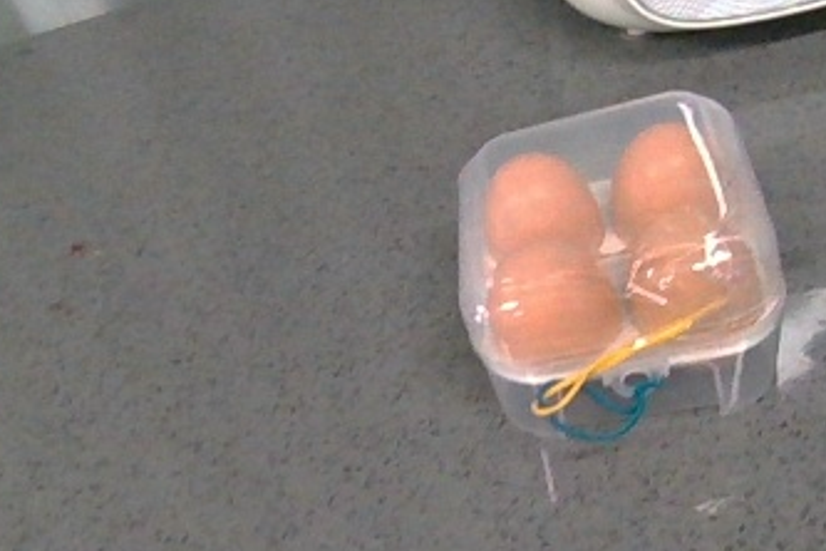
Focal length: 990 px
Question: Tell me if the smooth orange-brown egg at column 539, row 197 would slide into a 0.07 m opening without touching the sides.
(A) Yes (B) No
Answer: A

